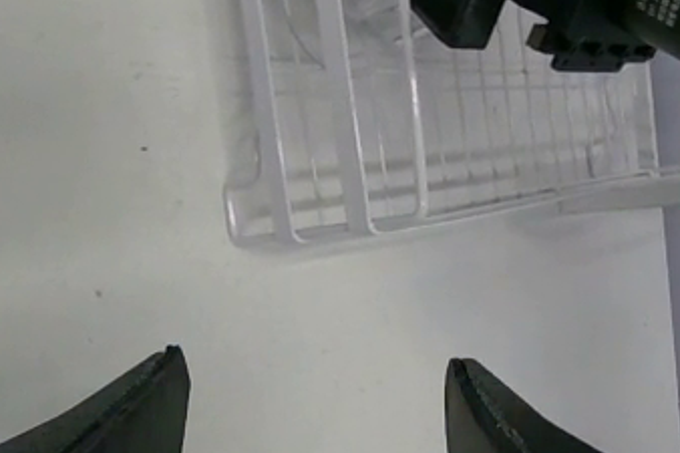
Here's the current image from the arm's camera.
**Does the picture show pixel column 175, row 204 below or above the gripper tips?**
Above.

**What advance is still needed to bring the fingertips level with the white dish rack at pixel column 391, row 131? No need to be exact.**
32 cm.

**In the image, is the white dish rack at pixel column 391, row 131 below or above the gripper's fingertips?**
Above.

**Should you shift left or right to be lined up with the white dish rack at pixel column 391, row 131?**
Right.

